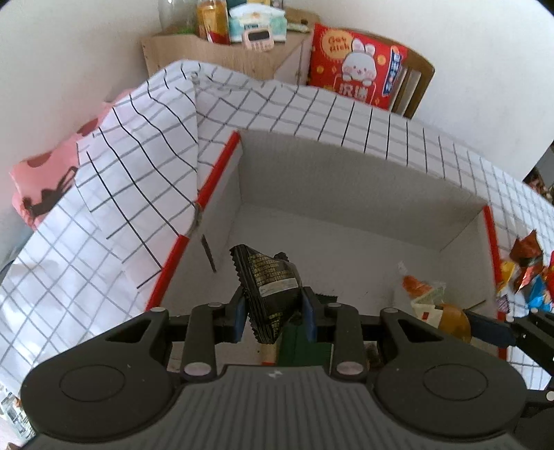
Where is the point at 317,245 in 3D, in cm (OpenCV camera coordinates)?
(4.8, 1.7, 28.3)

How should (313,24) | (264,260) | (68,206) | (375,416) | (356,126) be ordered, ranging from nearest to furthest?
(375,416)
(264,260)
(68,206)
(356,126)
(313,24)

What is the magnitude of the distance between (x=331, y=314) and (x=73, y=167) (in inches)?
17.96

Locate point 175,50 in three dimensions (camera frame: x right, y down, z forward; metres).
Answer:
(-0.220, -0.401, 0.445)

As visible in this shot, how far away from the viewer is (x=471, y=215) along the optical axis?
0.223 m

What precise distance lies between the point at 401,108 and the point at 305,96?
2.226 ft

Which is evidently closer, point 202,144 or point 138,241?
point 138,241

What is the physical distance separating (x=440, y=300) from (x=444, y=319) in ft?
0.238

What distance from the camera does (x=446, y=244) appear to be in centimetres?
27.2

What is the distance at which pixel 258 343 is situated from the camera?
0.228 m

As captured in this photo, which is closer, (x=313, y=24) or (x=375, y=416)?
(x=375, y=416)

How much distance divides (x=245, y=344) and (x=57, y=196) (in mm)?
351

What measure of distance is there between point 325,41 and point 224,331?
37.38 inches

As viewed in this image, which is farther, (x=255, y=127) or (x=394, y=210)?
(x=255, y=127)

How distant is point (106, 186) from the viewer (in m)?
0.293

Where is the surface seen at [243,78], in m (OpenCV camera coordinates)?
(-0.061, -0.312, 0.465)

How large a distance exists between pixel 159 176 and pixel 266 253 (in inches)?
7.19

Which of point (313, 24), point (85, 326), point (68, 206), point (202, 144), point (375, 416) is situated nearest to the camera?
point (375, 416)

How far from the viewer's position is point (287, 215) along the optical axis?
30.1 cm

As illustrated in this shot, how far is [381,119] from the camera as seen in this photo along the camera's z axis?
428 mm

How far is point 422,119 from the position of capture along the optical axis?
3.096 feet

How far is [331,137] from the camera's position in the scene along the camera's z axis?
0.386 metres

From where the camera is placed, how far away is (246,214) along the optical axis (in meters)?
0.299
